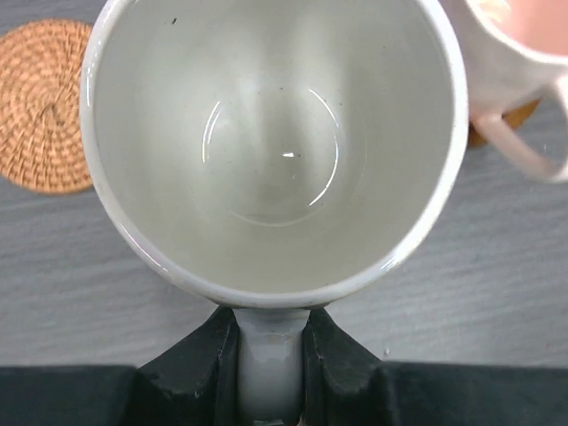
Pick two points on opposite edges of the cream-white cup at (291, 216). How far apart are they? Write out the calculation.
True size ≈ 7.4 cm
Edges: (109, 216), (437, 216)
Size in pixels = 437 − 109 = 328 px
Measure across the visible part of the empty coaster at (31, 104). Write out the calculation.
True size ≈ 9.6 cm
Edges: (29, 22), (29, 189)
Size in pixels = 189 − 22 = 167 px
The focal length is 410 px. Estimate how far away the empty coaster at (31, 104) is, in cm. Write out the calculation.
Depth = focal length × true size ÷ size in pixels = 410 × 9.6 ÷ 167 = 23.6 cm
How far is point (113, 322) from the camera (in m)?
0.240
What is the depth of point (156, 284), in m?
0.240
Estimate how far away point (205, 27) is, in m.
0.110
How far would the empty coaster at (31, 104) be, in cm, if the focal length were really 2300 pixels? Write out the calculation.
Depth = focal length × true size ÷ size in pixels = 2300 × 9.6 ÷ 167 = 132.2 cm
